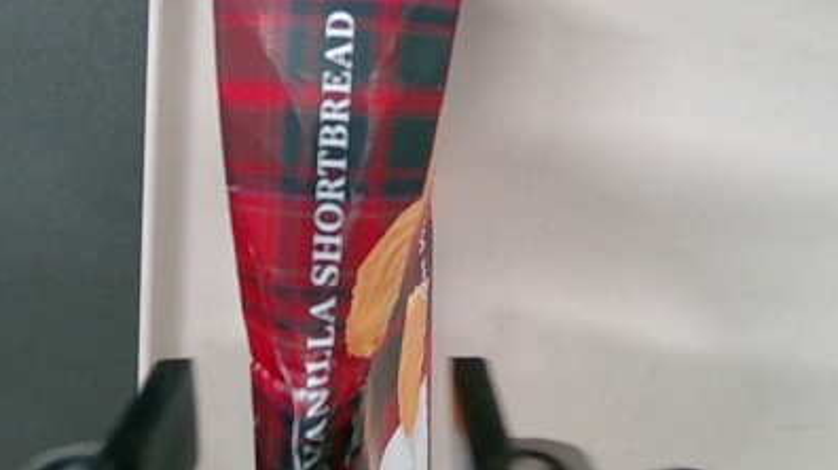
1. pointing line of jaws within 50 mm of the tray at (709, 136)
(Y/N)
N
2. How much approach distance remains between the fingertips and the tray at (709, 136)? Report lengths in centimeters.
Around 7.5 cm
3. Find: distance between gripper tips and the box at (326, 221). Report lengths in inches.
Around 2.2 in
